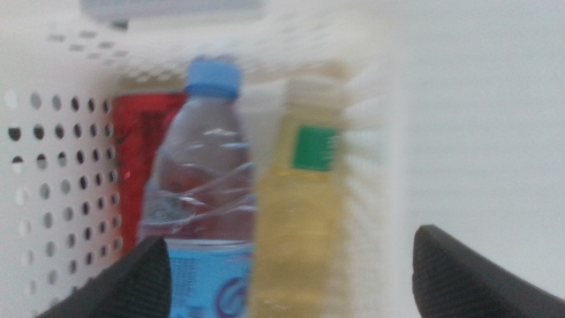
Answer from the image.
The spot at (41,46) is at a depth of 19.8cm.
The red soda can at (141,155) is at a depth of 26.4cm.
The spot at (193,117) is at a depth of 21.8cm.
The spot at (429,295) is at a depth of 11.0cm.
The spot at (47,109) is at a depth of 20.8cm.
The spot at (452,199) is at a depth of 29.3cm.
